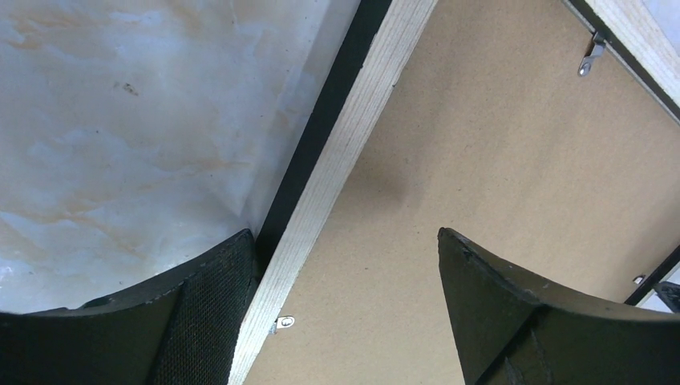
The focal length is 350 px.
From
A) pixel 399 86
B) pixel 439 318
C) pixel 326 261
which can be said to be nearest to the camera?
pixel 399 86

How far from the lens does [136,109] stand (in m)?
0.109

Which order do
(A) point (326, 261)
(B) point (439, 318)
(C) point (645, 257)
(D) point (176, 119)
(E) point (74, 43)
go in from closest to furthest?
(E) point (74, 43) < (D) point (176, 119) < (A) point (326, 261) < (B) point (439, 318) < (C) point (645, 257)

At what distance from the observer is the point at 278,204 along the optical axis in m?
0.143

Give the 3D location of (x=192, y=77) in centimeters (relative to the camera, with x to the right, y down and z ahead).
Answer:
(-4.9, -3.7, 11.1)

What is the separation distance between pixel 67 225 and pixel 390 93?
127 mm

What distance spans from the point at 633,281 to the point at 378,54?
16.42 inches

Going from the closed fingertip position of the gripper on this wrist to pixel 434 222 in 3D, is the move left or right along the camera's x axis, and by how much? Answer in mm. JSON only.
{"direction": "right", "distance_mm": 48}

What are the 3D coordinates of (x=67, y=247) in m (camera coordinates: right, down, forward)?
(-0.100, 0.020, 0.123)

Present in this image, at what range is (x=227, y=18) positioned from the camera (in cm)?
10.6

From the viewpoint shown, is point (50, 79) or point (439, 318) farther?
point (439, 318)

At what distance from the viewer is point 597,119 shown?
0.667 ft

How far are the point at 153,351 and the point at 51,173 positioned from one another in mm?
76

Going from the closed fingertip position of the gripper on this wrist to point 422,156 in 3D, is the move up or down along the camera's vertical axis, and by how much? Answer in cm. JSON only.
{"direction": "up", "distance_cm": 3.6}

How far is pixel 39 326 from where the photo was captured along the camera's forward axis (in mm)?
46

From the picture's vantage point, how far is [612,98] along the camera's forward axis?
199mm

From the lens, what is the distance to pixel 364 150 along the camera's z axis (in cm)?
14.7

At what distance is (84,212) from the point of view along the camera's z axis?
119 mm

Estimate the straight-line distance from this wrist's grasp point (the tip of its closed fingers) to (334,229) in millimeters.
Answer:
14

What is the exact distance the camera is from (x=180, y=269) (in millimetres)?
98

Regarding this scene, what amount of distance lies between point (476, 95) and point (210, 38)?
0.114 m

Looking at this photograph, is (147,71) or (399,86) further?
(399,86)

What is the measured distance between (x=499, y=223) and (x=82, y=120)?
0.695ft

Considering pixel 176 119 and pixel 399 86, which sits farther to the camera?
pixel 399 86

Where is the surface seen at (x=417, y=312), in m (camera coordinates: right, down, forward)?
(0.047, 0.078, 0.225)

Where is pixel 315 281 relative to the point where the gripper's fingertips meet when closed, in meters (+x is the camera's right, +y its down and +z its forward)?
(-0.015, 0.025, 0.023)

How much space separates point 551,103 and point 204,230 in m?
0.181
